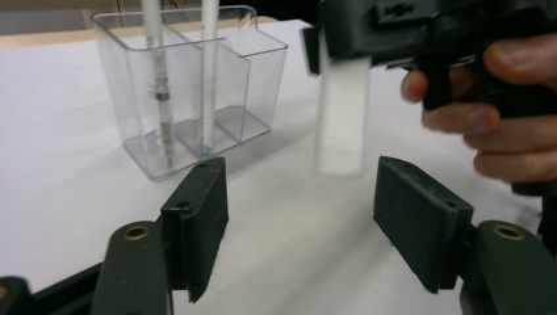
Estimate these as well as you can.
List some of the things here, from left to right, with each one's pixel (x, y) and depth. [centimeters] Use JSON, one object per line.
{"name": "white plastic stick", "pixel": [153, 21], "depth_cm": 19.3}
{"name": "clear plastic organizer", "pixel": [180, 101], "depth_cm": 18.8}
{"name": "white plastic stick", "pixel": [208, 108], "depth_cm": 20.9}
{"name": "white plastic stick", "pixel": [344, 84], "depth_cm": 12.7}

